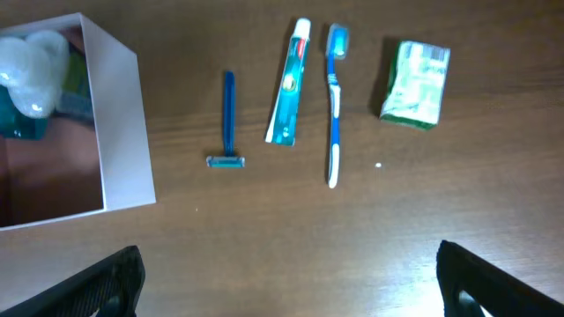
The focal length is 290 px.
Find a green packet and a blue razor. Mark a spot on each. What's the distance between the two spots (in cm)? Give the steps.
Green packet: at (419, 66), depth ≈ 30.6 cm
Blue razor: at (230, 161), depth ≈ 33.0 cm
Offset across the image ≈ 23.2 cm
Depth offset = 33.0 − 30.6 = 2.4 cm
Distance = √(offset across the image² + depth offset²) = √(23.2² + 2.4²) = 23.3 cm
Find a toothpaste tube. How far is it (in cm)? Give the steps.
Location: (280, 132)
Edge pixels: (279, 143), (297, 21)
Span in pixels = √((297 − 279)² + (143 − 21)²) = 123 px
True span ≈ 14.5 cm
Distance from the camera = focal length × true span ÷ span in pixels = 290 × 14.5 ÷ 123 = 34.2 cm
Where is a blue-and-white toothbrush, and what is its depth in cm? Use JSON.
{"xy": [337, 39], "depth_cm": 33.2}
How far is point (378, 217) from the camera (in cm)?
32.8
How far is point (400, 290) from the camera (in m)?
0.321
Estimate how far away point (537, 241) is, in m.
0.313
